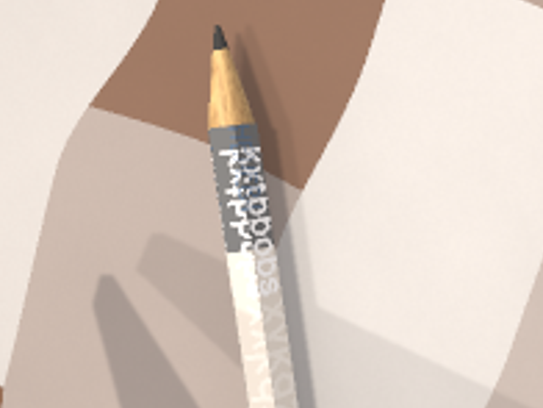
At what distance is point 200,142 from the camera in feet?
0.47

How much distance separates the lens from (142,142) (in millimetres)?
148

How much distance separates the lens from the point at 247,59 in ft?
0.45

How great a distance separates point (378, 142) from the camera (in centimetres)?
13.0

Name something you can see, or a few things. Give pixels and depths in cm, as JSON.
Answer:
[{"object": "pencil", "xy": [264, 345], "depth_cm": 13.3}]

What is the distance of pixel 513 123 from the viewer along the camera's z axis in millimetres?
120

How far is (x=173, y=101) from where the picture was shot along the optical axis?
0.14m

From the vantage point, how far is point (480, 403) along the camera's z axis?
127 millimetres
